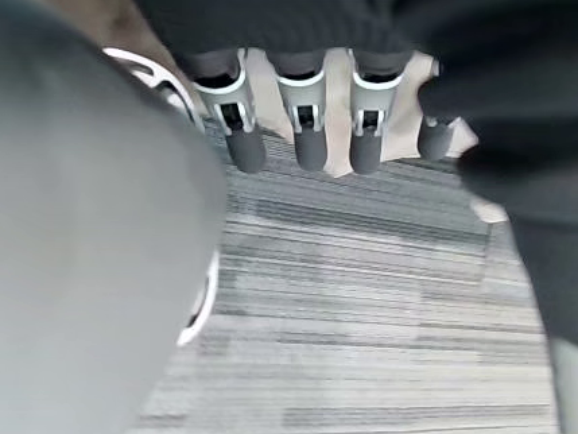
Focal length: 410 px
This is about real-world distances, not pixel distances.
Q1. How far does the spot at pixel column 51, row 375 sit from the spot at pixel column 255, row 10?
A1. approximately 10.4 cm

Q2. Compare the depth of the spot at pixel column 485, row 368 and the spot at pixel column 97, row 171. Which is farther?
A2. the spot at pixel column 485, row 368

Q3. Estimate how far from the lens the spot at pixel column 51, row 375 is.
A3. approximately 11.4 cm

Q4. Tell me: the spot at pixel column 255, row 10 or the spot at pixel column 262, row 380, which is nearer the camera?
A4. the spot at pixel column 255, row 10

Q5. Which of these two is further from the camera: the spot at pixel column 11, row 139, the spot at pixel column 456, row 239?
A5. the spot at pixel column 456, row 239

